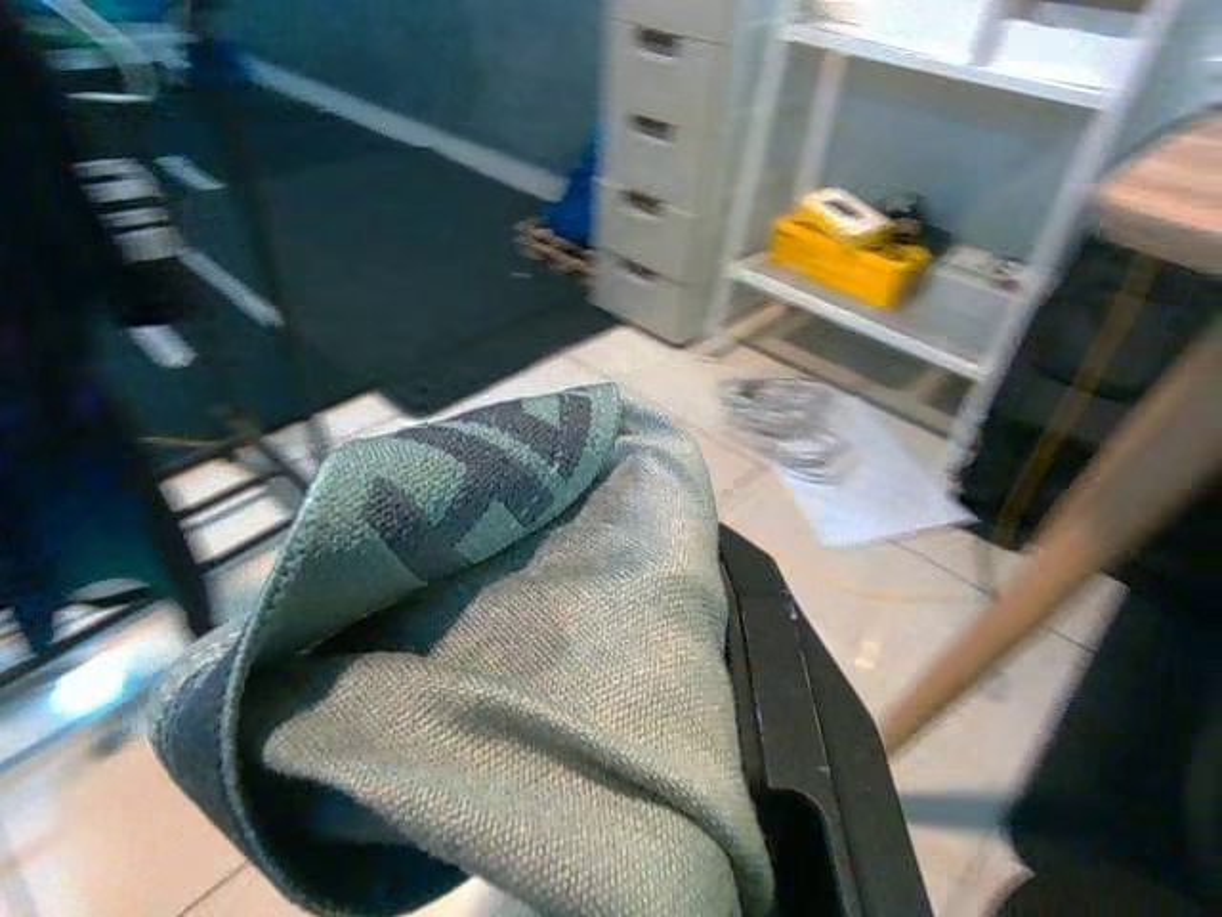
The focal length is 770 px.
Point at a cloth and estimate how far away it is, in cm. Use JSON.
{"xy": [472, 682], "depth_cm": 6.6}
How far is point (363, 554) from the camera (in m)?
0.064
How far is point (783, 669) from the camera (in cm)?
7.7
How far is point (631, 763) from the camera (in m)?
0.062
